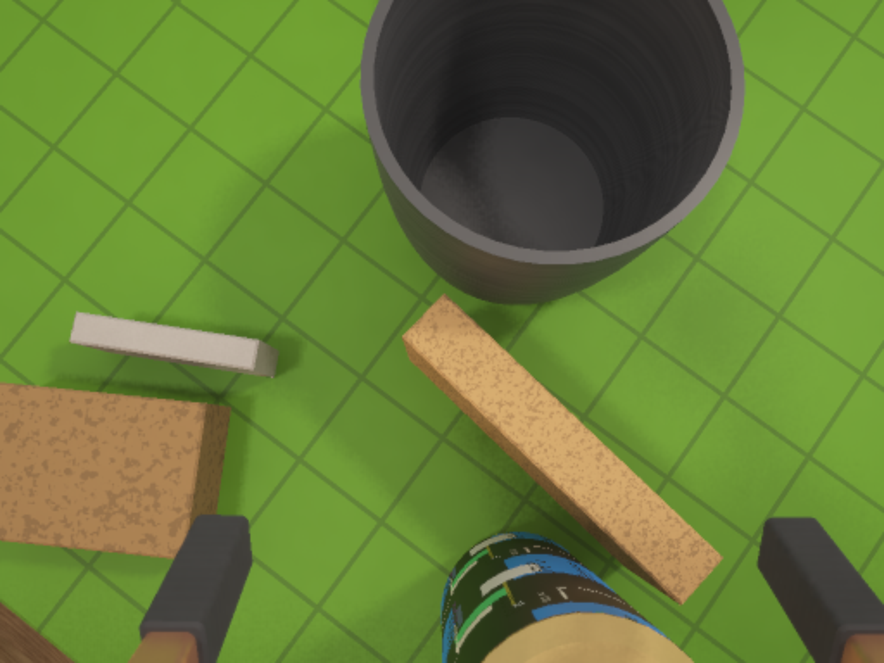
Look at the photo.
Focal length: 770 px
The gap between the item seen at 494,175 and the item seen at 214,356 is 58 mm.
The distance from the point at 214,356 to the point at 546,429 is 109 mm.
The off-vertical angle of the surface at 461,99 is 9°.
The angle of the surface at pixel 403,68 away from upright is 2°.
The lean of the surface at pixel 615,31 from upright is 2°.
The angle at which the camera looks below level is 82°.
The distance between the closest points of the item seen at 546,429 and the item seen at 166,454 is 67 mm.
